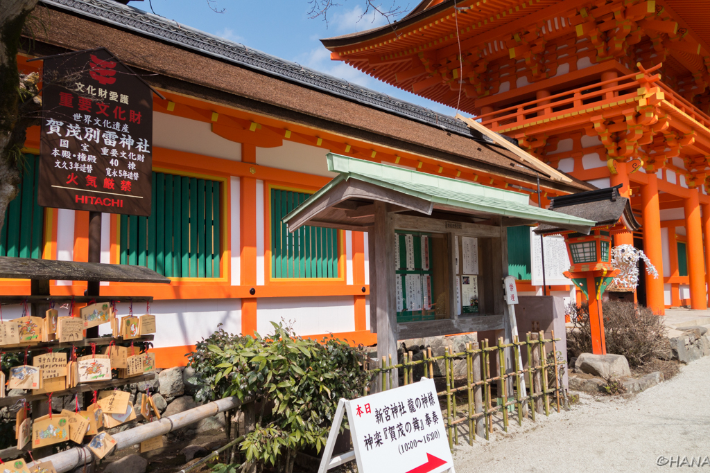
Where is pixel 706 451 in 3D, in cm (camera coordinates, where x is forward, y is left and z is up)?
(438, -324, -198)

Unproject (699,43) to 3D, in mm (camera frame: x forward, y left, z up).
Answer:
(12211, -8871, 4975)

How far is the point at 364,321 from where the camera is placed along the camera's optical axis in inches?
275

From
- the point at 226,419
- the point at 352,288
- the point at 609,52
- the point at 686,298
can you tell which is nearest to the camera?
the point at 226,419

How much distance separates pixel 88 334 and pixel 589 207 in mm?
6596

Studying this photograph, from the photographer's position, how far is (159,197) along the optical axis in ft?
17.4

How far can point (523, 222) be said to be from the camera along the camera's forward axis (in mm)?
5348

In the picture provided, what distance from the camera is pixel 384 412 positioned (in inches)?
124

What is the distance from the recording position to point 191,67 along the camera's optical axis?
5121 mm

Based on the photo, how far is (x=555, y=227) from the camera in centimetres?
669

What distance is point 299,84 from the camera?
23.5ft

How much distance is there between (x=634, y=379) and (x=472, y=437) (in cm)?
361

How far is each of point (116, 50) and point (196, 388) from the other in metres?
3.51

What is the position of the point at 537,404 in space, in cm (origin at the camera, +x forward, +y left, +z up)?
(556, -214, -197)

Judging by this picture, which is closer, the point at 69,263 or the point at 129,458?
the point at 69,263

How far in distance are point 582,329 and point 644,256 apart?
3451 millimetres

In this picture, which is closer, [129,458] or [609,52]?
[129,458]

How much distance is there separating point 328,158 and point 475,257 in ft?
7.94

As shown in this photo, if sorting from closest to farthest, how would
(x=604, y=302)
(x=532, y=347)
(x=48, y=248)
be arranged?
(x=48, y=248)
(x=532, y=347)
(x=604, y=302)

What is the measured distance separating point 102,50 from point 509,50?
10561mm

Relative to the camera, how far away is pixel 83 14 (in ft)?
17.2

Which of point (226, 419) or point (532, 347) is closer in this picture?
point (226, 419)

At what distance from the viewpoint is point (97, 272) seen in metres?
2.93
